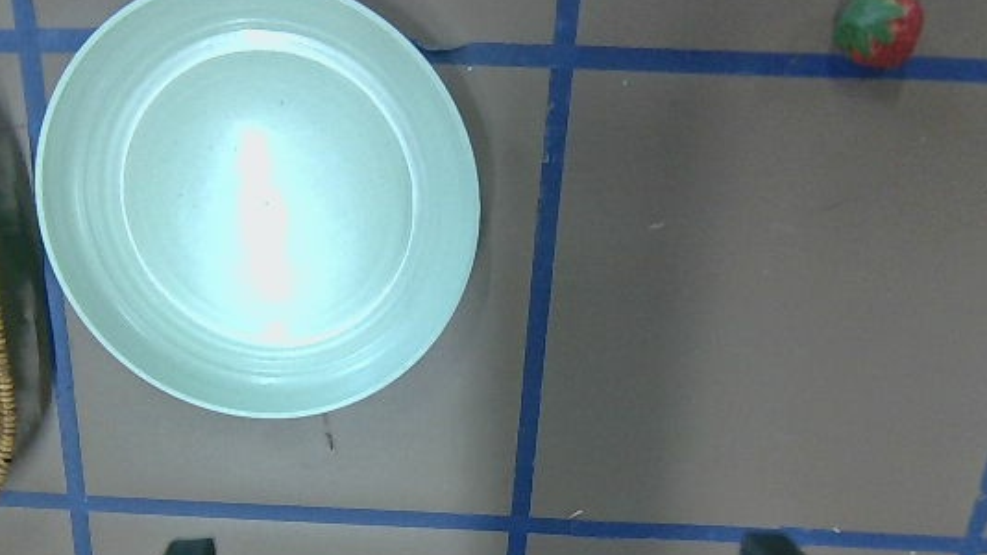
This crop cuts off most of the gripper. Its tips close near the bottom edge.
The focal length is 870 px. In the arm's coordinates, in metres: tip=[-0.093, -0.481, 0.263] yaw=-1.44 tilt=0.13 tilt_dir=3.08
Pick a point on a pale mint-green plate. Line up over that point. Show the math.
Pale mint-green plate: at (257, 176)
Spot straight below the gripper: (464, 251)
Offset right in the picture: about -0.095 m
Offset up in the picture: about 0.033 m
Picture right, in the arm's axes = (cos(yaw), sin(yaw)) = (cos(-1.44), sin(-1.44)) = (0.130, -0.991)
Picture up, in the arm's axes = (-sin(yaw), cos(yaw)) = (0.991, 0.130)
Move = offset right * picture right + offset up * picture up = -0.095 * (0.130, -0.991) + 0.033 * (0.991, 0.130) = (0.020, 0.098) m
Target = tip + move = (-0.093, -0.481) + (0.020, 0.098) = (-0.073, -0.383) m
Length of the move = sqrt(0.020^2 + 0.098^2) = 0.100 m
Already lined up (within 0.02 m)? 0.100 >= 0.02, so no
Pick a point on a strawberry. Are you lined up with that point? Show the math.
Strawberry: at (882, 21)
Spot straight below the gripper: (464, 251)
Offset right in the picture: about 0.165 m
Offset up in the picture: about 0.094 m
Picture right, in the arm's axes = (cos(yaw), sin(yaw)) = (cos(-1.44), sin(-1.44)) = (0.130, -0.991)
Picture up, in the arm's axes = (-sin(yaw), cos(yaw)) = (0.991, 0.130)
Move = offset right * picture right + offset up * picture up = 0.165 * (0.130, -0.991) + 0.094 * (0.991, 0.130) = (0.115, -0.151) m
Target = tip + move = (-0.093, -0.481) + (0.115, -0.151) = (0.022, -0.632) m
Length of the move = sqrt(0.115^2 + (-0.151)^2) = 0.190 m
Lined up (within 0.02 m)? 0.190 >= 0.02, so no
